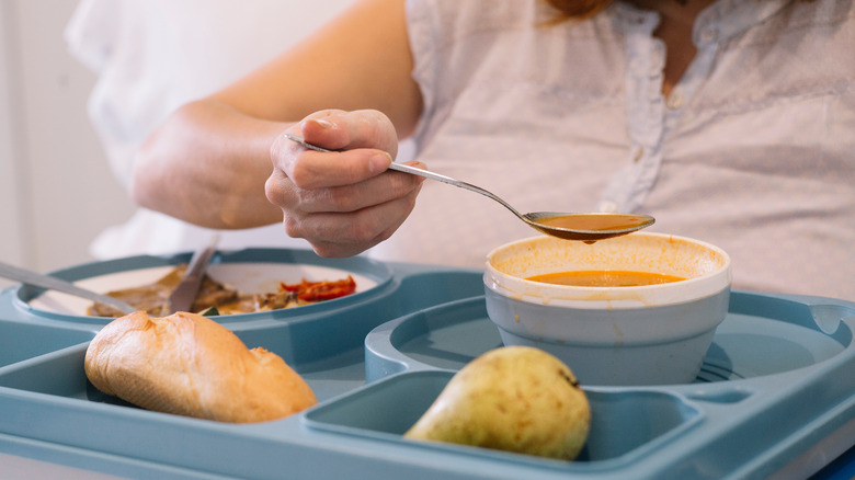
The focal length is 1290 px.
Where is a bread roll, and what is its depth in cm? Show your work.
Pixel: (192, 370)
Edge pixels: (89, 346), (317, 401)
Size in pixels = sqrt((317 - 89)^2 + (401 - 346)^2) = 235 px
Actual size: about 11.0 cm
Depth = focal length * actual size / size in pixels = 1290 * 11.0 / 235 = 60.4 cm
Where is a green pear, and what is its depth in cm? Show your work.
Pixel: (510, 406)
Edge pixels: (429, 408), (589, 406)
Size in pixels = sqrt((589 - 429)^2 + (408 - 406)^2) = 160 px
Actual size: about 6.6 cm
Depth = focal length * actual size / size in pixels = 1290 * 6.6 / 160 = 53.2 cm
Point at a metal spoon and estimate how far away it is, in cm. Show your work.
Pixel: (538, 218)
Edge pixels: (288, 136), (650, 225)
Size in pixels = sqrt((650 - 288)^2 + (225 - 136)^2) = 373 px
Actual size: about 20.5 cm
Depth = focal length * actual size / size in pixels = 1290 * 20.5 / 373 = 70.9 cm
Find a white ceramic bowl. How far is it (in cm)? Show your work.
Pixel: (613, 313)
Edge pixels: (486, 294), (725, 316)
Size in pixels = sqrt((725 - 486)^2 + (316 - 294)^2) = 240 px
Actual size: about 11.4 cm
Depth = focal length * actual size / size in pixels = 1290 * 11.4 / 240 = 61.3 cm
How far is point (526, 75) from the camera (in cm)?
103.1
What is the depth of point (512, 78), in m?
1.04
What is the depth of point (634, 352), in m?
0.61
